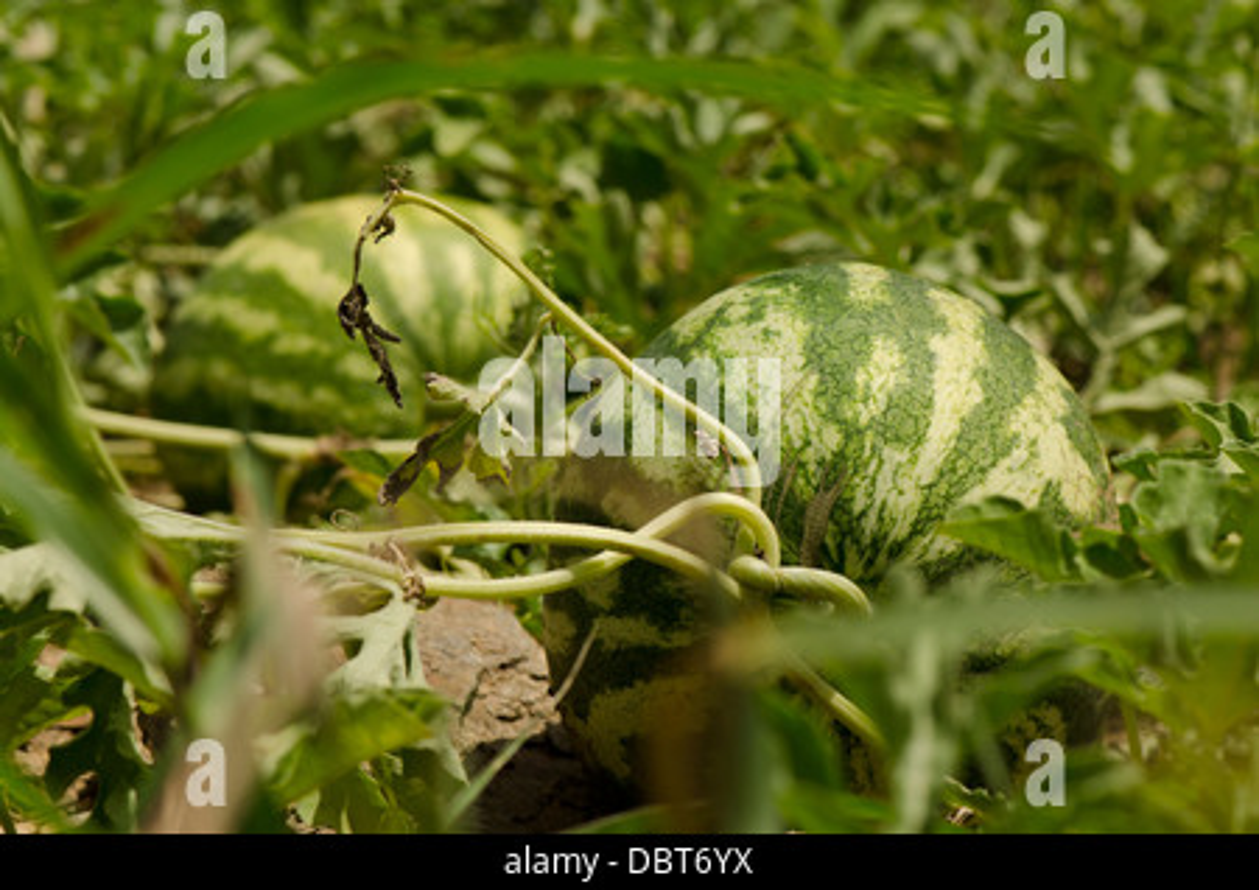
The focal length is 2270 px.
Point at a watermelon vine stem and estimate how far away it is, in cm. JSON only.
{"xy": [580, 328], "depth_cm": 99.2}
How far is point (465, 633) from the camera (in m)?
1.181
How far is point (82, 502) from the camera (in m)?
0.735
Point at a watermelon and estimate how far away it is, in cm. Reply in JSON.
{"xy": [835, 482], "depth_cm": 100.1}
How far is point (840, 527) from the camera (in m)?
0.999
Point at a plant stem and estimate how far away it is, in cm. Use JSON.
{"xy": [488, 533], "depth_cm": 94.5}
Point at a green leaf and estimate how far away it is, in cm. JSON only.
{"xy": [429, 79], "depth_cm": 78.1}
